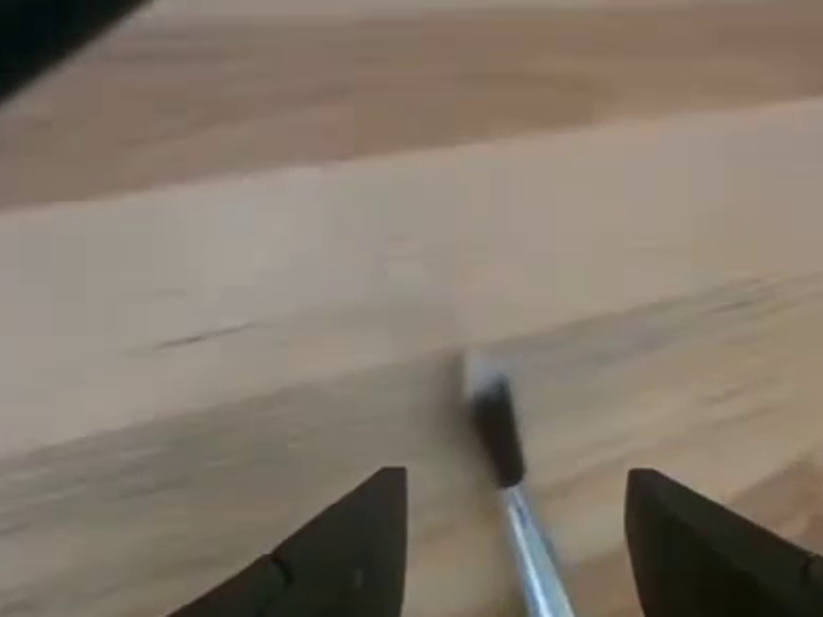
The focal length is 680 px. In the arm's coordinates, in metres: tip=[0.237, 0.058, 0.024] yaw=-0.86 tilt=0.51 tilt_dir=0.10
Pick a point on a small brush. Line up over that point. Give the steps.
Small brush: pixel (523, 550)
Going straight down, the gripper lands at: (452, 485)
Error right in the picture ≈ 0.014 m
Error up in the picture ≈ -0.015 m
Picture right, in the arm's axes = (cos(yaw), sin(yaw)) = (cos(-0.86), sin(-0.86)) = (0.652, -0.758)
Picture up, in the arm's axes = (-sin(yaw), cos(yaw)) = (0.758, 0.652)
Move = error right × picture right + error up × picture up = 0.014 × (0.652, -0.758) + (-0.015) × (0.758, 0.652) = (-0.002, -0.020) m
New position = tip + move = (0.237, 0.058) + (-0.002, -0.020) = (0.235, 0.038) m
Length of the move = √((-0.002)² + (-0.020)²) = 0.02010 m
Lined up before the move (within 0.02 m)? 0.02010 ≥ 0.02, so no
